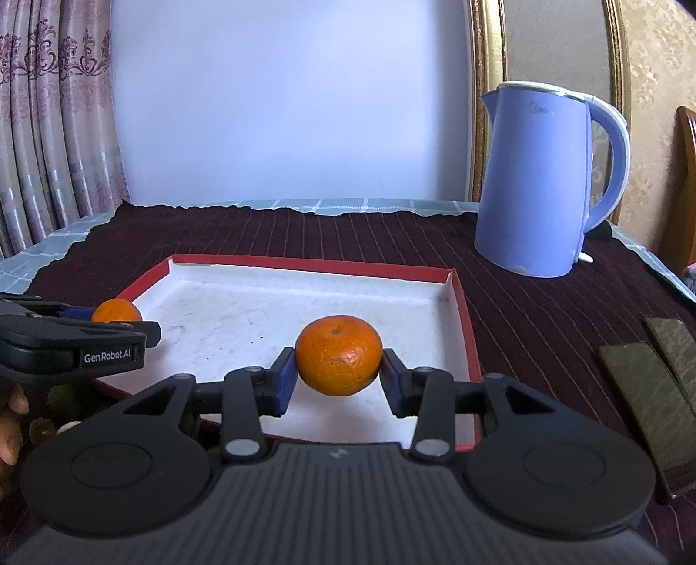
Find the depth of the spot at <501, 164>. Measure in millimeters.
343 mm.
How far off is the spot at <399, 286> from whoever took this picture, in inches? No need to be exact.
12 in.
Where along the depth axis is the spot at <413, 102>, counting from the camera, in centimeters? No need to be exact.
71 cm.
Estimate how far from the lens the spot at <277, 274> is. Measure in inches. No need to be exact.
13 in.
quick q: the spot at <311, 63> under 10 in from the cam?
No.
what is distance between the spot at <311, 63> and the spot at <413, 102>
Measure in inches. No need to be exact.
11 in.
